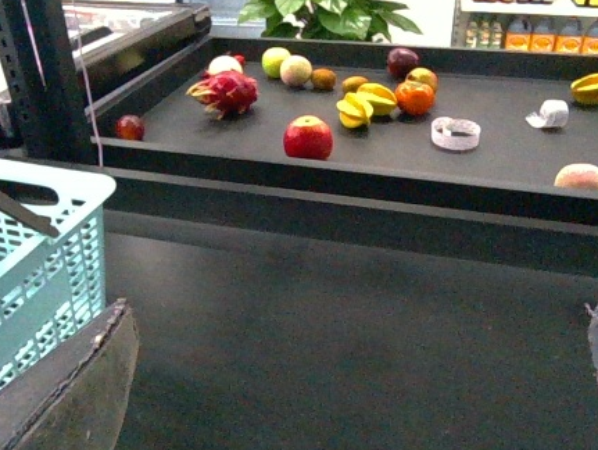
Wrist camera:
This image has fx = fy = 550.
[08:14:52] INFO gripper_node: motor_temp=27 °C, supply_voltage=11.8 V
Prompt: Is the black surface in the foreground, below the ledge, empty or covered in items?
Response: Mostly empty

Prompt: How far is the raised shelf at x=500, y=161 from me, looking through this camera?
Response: 105.4 cm

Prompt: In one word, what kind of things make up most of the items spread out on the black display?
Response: Fruit

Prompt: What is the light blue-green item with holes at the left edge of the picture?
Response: Basket

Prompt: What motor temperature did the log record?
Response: 27 °C

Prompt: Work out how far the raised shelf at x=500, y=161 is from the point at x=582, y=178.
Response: 16.7 cm

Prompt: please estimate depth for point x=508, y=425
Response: 57.6 cm

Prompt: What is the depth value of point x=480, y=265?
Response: 77.9 cm

